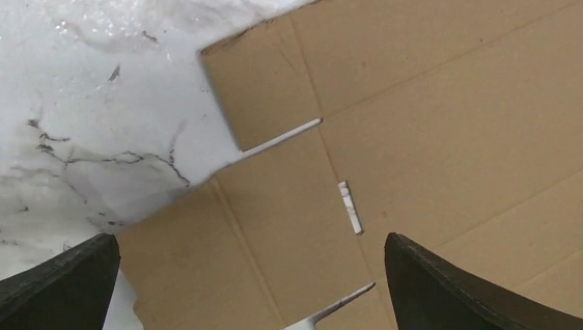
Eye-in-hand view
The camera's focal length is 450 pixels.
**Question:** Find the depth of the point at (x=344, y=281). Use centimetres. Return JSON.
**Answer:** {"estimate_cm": 22.7}

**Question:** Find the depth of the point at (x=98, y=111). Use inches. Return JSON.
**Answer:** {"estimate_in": 6.8}

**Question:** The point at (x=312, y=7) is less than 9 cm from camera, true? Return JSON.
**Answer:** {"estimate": false}

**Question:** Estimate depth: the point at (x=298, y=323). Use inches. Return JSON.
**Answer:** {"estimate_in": 8.9}

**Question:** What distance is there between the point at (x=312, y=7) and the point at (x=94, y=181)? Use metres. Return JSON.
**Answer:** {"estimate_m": 0.114}

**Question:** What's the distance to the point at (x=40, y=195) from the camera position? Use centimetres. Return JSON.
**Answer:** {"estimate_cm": 17.3}

